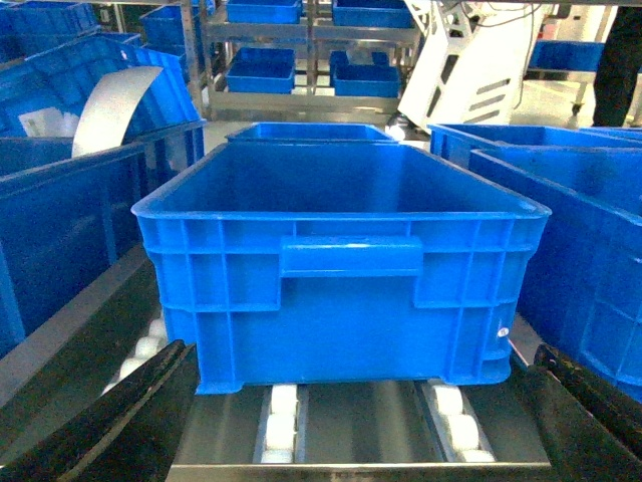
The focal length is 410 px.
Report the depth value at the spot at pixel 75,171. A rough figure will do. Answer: 461 mm
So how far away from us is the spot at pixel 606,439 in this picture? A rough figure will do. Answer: 76 mm
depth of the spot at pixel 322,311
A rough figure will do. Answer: 324 mm
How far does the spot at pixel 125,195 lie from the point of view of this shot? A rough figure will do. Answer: 600 mm
